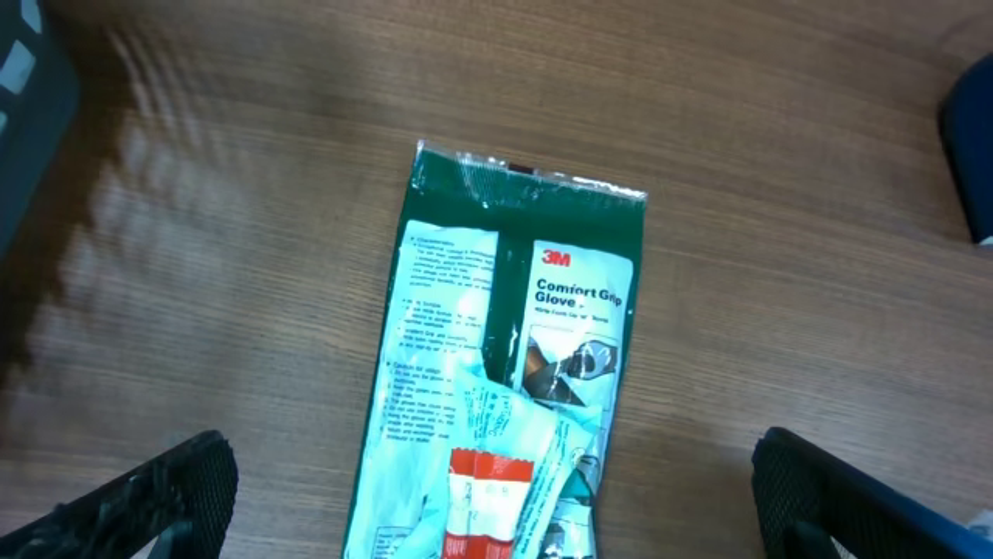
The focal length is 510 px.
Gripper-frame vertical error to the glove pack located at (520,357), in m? down 0.081m
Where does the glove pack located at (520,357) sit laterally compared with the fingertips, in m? right 0.011m
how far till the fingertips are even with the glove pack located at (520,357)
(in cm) ~15.0cm
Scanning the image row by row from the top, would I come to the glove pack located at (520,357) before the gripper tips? yes
